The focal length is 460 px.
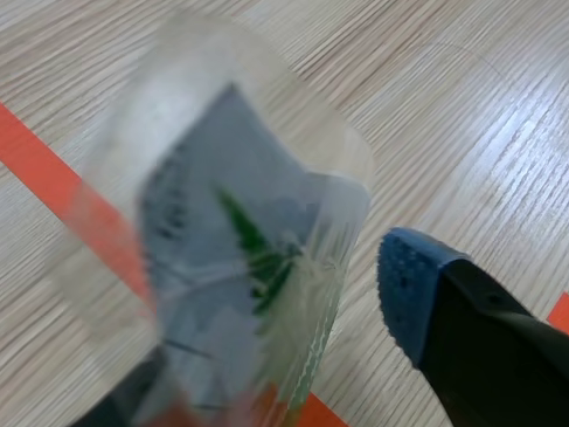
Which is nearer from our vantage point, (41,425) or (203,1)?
(41,425)

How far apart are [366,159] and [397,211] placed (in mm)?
32

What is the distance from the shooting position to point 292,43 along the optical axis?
270mm

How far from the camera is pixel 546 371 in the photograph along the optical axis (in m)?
0.080

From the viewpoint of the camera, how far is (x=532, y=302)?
0.686 ft

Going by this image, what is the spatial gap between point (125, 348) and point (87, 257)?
0.045m

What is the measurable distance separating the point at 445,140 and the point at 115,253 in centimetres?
17.7

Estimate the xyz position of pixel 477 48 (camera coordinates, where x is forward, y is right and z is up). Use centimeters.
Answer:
(27.9, 11.9, 10.1)

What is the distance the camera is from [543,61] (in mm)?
278

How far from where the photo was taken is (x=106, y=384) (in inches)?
7.29

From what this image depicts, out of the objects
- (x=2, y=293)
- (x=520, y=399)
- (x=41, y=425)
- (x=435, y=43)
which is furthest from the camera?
(x=435, y=43)

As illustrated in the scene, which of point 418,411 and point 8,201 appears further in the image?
point 8,201

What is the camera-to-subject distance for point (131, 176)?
22.9 cm

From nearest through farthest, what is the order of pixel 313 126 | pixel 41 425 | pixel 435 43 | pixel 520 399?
pixel 520 399 < pixel 41 425 < pixel 313 126 < pixel 435 43

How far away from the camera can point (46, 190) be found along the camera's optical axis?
221 millimetres

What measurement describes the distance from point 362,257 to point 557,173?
0.405 feet

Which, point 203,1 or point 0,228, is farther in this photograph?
point 203,1

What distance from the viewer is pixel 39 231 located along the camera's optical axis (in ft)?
0.695

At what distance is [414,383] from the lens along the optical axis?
0.624 ft

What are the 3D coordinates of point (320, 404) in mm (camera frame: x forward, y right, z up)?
(185, 15, -78)

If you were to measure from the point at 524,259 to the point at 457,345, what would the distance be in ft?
0.442

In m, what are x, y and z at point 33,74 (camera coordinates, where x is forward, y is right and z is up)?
(0.250, -0.132, 0.073)

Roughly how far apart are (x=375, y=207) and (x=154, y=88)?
133 mm
